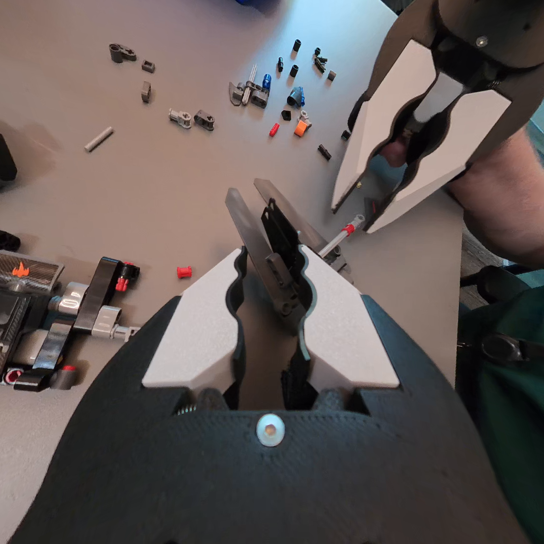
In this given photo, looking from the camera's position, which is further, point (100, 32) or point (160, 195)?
point (100, 32)

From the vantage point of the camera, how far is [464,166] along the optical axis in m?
0.134

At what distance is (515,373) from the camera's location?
0.191 m

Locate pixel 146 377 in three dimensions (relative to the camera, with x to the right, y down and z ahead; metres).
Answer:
(-0.035, 0.029, 0.064)

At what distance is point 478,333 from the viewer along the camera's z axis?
24.1cm

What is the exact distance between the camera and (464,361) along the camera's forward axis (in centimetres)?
22.2

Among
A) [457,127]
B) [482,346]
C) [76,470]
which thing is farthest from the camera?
[482,346]

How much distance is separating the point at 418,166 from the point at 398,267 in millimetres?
106

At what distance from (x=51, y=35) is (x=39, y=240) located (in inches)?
6.25

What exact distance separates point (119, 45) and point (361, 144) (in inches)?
7.82

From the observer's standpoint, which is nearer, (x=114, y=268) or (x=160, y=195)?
(x=114, y=268)

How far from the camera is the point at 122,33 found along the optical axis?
184 millimetres

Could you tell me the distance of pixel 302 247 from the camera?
0.416 feet

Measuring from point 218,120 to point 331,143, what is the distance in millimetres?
117

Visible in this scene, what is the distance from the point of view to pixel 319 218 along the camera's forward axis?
0.658ft

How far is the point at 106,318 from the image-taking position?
11.3cm

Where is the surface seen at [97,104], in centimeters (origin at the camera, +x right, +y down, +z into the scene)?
(-12.1, -11.6, 15.8)
